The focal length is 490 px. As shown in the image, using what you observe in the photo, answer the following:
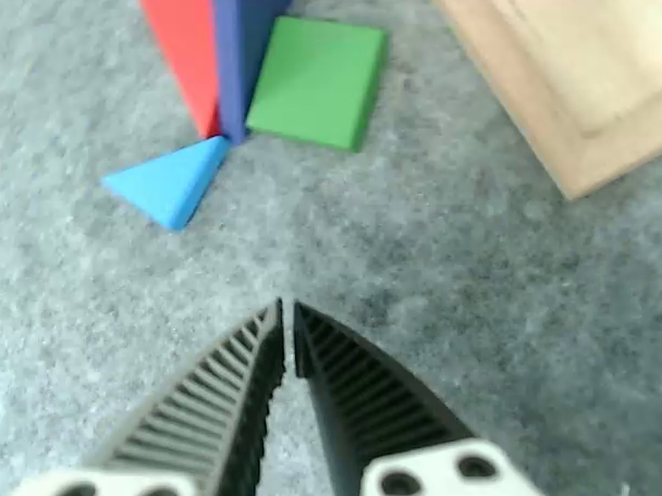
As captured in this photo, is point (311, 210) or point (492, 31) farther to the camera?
point (311, 210)

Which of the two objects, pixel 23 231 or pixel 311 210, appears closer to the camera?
pixel 311 210

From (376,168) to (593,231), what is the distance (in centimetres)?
6.1

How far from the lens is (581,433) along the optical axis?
0.123 meters

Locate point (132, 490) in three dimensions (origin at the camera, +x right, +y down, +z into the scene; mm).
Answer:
(-28, 34, 69)

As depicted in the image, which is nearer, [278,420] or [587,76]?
[587,76]

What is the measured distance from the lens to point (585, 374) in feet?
0.409

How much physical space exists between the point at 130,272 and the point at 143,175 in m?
0.034

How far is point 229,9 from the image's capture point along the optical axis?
0.138m

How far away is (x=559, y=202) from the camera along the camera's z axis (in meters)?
0.130

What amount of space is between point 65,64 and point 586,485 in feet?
0.706

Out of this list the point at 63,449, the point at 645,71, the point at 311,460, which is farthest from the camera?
the point at 63,449

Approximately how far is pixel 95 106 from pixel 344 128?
9.8 centimetres

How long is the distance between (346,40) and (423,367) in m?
0.095

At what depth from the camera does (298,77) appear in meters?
0.146

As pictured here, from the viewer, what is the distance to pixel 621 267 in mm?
125

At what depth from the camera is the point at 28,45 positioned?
19.0 centimetres

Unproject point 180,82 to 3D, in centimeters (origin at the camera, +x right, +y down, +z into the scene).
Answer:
(-5.0, -5.5, 16.5)

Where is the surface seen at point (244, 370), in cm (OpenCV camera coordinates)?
(-1.7, 2.4, 9.8)

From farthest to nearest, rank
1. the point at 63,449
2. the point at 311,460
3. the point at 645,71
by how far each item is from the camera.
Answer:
the point at 63,449, the point at 311,460, the point at 645,71

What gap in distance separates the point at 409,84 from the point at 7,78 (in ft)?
0.517

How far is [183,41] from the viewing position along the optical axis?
0.163m

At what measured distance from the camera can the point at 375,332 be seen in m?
0.142
